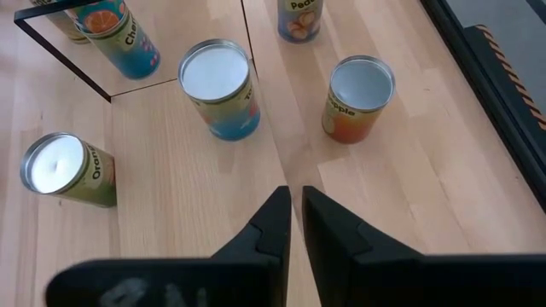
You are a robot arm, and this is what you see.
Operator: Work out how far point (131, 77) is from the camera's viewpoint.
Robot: 16.7 in
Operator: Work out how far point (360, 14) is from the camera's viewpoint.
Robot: 17.5 in
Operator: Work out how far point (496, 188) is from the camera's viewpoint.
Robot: 13.4 in
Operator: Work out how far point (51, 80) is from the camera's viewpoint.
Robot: 17.4 in
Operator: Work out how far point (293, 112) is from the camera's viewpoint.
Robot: 15.5 in
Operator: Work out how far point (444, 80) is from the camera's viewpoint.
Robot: 15.5 in
